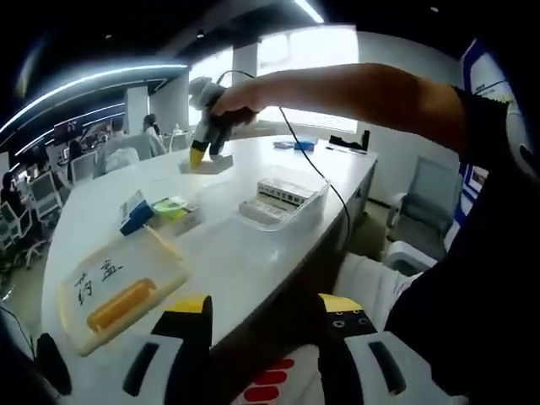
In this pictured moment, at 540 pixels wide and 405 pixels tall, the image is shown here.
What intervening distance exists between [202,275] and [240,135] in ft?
9.279

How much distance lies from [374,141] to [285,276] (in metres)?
2.181

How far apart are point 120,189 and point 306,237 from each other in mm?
689

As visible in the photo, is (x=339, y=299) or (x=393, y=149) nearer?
(x=339, y=299)

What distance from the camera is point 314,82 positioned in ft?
0.592

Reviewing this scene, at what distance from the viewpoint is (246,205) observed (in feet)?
1.114

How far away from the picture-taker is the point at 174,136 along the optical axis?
2.612 metres

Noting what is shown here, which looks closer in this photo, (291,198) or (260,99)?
(260,99)

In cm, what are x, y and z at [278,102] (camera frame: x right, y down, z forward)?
(1.6, -16.9, 22.7)

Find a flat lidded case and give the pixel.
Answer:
[114, 283]

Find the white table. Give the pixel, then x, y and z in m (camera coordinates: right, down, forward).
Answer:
[245,261], at (-0.034, 0.068, 0.255)

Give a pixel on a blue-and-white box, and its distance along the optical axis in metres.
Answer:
(133, 211), 0.282 metres

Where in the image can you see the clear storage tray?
(285, 202)

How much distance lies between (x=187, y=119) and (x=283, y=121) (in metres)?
2.414

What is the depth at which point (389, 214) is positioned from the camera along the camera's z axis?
0.944 m

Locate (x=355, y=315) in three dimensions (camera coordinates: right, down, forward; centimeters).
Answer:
(4.6, 5.2, 7.5)

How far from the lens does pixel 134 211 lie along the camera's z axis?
281mm

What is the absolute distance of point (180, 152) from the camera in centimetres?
107.9

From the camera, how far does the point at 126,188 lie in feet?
1.685

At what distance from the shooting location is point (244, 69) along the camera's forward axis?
2.168 m

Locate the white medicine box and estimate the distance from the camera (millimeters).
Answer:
(211, 163), 316 millimeters

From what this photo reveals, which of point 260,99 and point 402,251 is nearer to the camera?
point 260,99

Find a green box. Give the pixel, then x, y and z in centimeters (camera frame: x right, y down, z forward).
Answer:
[173, 209], at (-19.2, -1.2, 32.6)
